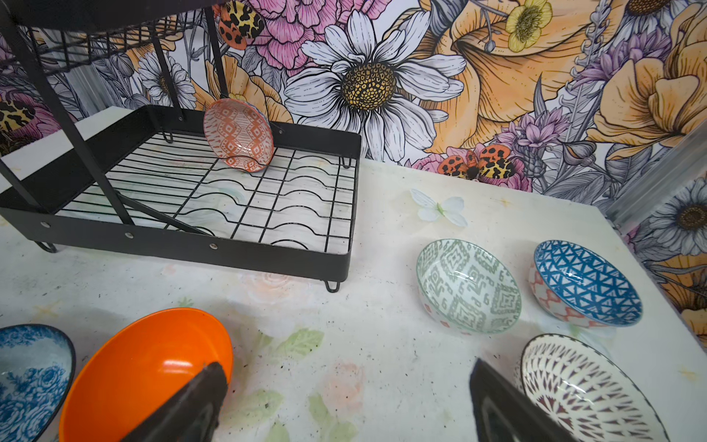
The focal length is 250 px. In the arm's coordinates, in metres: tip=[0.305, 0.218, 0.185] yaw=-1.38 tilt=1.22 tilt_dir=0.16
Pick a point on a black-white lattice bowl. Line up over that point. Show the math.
Black-white lattice bowl: at (585, 386)
Where the gripper would land: (331, 436)
Error right in the image ~ 0.251 m
Error up in the image ~ 0.038 m
Image right, in the arm's axes = (cos(yaw), sin(yaw)) = (cos(-1.38), sin(-1.38)) = (0.190, -0.982)
Image up, in the arm's axes = (-sin(yaw), cos(yaw)) = (0.982, 0.190)
Move = error right * image right + error up * image up = 0.251 * (0.190, -0.982) + 0.038 * (0.982, 0.190) = (0.085, -0.239) m
New position = tip + move = (0.305, 0.218) + (0.085, -0.239) = (0.390, -0.021) m
Length of the move = sqrt(0.085**2 + (-0.239)**2) = 0.254 m
Lined up before the move (within 0.02 m)? 0.254 >= 0.02, so no
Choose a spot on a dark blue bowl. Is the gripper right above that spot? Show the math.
Dark blue bowl: at (585, 281)
Where the gripper would land: (331, 436)
Error right in the image ~ 0.344 m
Error up in the image ~ 0.164 m
Image right, in the arm's axes = (cos(yaw), sin(yaw)) = (cos(-1.38), sin(-1.38)) = (0.190, -0.982)
Image up, in the arm's axes = (-sin(yaw), cos(yaw)) = (0.982, 0.190)
Move = error right * image right + error up * image up = 0.344 * (0.190, -0.982) + 0.164 * (0.982, 0.190) = (0.226, -0.307) m
New position = tip + move = (0.305, 0.218) + (0.226, -0.307) = (0.531, -0.089) m
Length of the move = sqrt(0.226**2 + (-0.307)**2) = 0.381 m
Lined up (within 0.02 m)? 0.381 >= 0.02, so no
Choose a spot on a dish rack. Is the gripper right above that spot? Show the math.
Dish rack: at (268, 260)
Where the gripper would land: (331, 436)
Error right in the image ~ -0.082 m
Error up in the image ~ 0.143 m
Image right, in the arm's axes = (cos(yaw), sin(yaw)) = (cos(-1.38), sin(-1.38)) = (0.190, -0.982)
Image up, in the arm's axes = (-sin(yaw), cos(yaw)) = (0.982, 0.190)
Move = error right * image right + error up * image up = -0.082 * (0.190, -0.982) + 0.143 * (0.982, 0.190) = (0.125, 0.108) m
New position = tip + move = (0.305, 0.218) + (0.125, 0.108) = (0.430, 0.326) m
Length of the move = sqrt(0.125**2 + 0.108**2) = 0.165 m
Lined up (within 0.02 m)? 0.165 >= 0.02, so no
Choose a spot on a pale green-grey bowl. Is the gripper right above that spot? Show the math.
Pale green-grey bowl: at (468, 285)
Where the gripper would land: (331, 436)
Error right in the image ~ 0.177 m
Error up in the image ~ 0.154 m
Image right, in the arm's axes = (cos(yaw), sin(yaw)) = (cos(-1.38), sin(-1.38)) = (0.190, -0.982)
Image up, in the arm's axes = (-sin(yaw), cos(yaw)) = (0.982, 0.190)
Move = error right * image right + error up * image up = 0.177 * (0.190, -0.982) + 0.154 * (0.982, 0.190) = (0.185, -0.145) m
New position = tip + move = (0.305, 0.218) + (0.185, -0.145) = (0.490, 0.073) m
Length of the move = sqrt(0.185**2 + (-0.145)**2) = 0.235 m
Lined up (within 0.02 m)? 0.235 >= 0.02, so no
